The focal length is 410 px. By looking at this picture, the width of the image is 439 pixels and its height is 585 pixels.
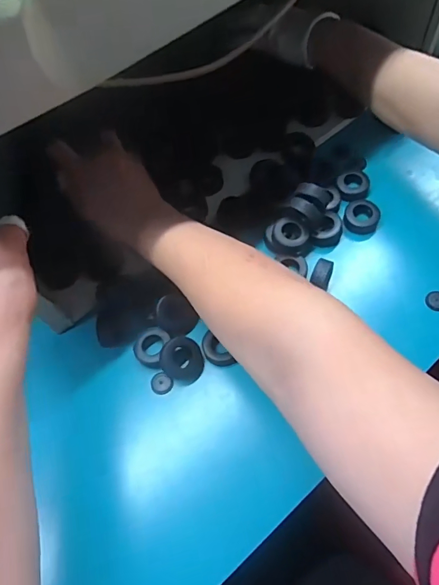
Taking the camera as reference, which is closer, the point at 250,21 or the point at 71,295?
the point at 71,295

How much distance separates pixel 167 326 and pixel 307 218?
17.8cm

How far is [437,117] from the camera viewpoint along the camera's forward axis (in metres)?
0.40

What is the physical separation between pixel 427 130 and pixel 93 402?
0.44 metres

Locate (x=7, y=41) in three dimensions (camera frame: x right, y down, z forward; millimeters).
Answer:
(-112, -133, 226)

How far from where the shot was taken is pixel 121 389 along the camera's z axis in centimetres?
43.6

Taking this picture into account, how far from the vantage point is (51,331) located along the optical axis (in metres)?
0.42

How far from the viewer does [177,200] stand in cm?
47.3

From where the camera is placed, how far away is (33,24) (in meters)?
0.23

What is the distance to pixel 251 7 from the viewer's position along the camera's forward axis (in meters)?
0.54

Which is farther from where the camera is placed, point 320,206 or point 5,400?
point 320,206

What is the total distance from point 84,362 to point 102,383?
2.8cm

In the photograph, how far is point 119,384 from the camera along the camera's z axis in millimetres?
437

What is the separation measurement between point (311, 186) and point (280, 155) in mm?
98

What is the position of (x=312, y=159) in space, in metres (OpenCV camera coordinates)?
(0.110, -0.156, 0.483)

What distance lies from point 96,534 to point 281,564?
0.823ft

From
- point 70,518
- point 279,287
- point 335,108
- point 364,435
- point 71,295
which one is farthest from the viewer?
point 335,108

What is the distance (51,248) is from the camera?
0.42 metres

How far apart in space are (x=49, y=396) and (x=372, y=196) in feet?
1.59

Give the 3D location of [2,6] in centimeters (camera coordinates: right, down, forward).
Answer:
(-11.0, -14.6, 21.7)

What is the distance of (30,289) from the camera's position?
0.30m

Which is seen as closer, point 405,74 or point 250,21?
point 405,74

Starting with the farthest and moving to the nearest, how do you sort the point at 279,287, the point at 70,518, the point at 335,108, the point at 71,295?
the point at 335,108
the point at 71,295
the point at 70,518
the point at 279,287
